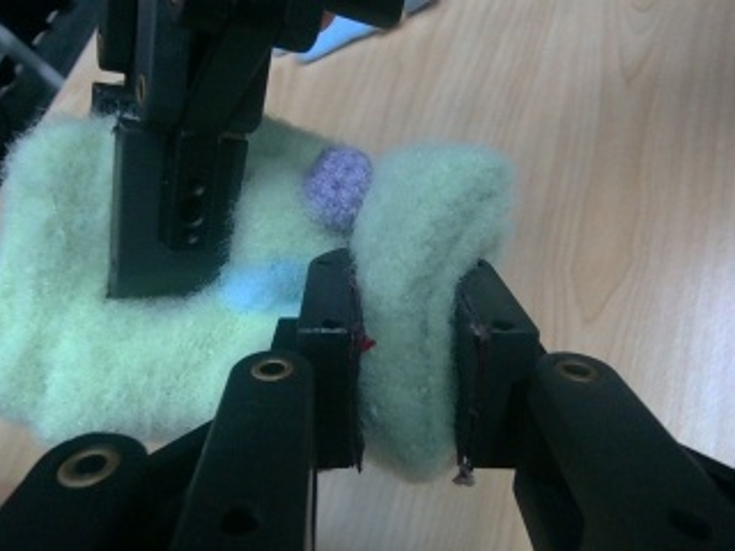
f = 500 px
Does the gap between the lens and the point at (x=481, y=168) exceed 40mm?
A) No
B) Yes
B
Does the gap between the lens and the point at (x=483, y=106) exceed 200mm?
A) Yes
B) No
A
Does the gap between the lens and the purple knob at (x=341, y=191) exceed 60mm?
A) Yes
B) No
A
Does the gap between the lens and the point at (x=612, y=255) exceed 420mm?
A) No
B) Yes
A
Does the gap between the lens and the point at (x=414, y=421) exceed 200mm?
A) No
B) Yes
A
